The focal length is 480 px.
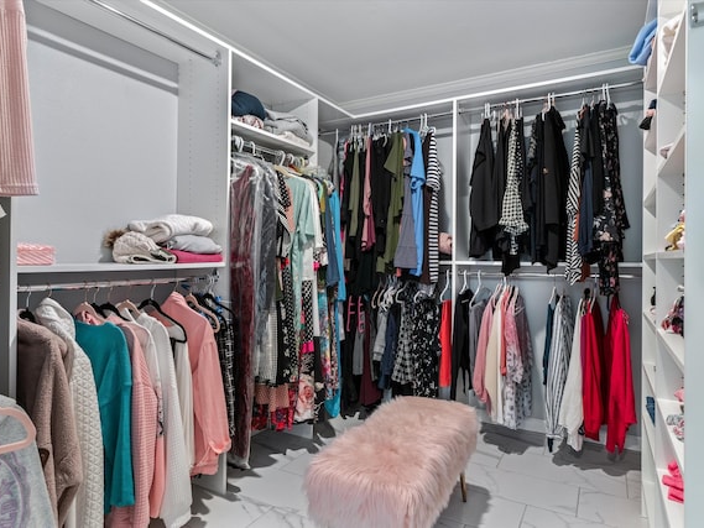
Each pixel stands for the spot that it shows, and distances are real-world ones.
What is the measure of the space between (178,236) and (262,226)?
1.39 feet

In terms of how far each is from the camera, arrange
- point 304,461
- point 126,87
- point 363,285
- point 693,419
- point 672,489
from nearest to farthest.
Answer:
point 693,419, point 672,489, point 126,87, point 304,461, point 363,285

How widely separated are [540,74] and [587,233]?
4.21 ft

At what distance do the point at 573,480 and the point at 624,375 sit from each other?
2.07ft

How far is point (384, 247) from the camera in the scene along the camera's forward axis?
3227mm

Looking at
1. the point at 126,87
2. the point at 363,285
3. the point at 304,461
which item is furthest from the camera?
the point at 363,285

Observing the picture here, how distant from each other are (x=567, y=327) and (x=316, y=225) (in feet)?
5.27

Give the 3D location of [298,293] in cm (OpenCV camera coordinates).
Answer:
(-30, 16, 262)

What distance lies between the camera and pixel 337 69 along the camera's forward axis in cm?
323

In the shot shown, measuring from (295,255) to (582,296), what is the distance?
187 centimetres

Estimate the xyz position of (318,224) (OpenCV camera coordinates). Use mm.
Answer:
(-195, -229, 2751)

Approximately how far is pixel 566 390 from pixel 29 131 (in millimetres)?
2755

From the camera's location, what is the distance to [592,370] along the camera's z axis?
268 cm

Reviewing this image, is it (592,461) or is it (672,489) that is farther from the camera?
(592,461)

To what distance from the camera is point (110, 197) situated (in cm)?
224

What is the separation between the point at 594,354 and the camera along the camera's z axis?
268cm

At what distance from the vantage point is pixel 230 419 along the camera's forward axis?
87.8 inches

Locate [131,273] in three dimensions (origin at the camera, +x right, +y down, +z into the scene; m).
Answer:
(-1.11, 0.05, 2.36)

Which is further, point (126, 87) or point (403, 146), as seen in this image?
point (403, 146)

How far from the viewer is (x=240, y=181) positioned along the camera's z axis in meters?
2.45

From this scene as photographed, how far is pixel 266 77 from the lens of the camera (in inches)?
107

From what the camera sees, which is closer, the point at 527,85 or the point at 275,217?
the point at 275,217

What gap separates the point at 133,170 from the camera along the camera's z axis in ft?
7.69
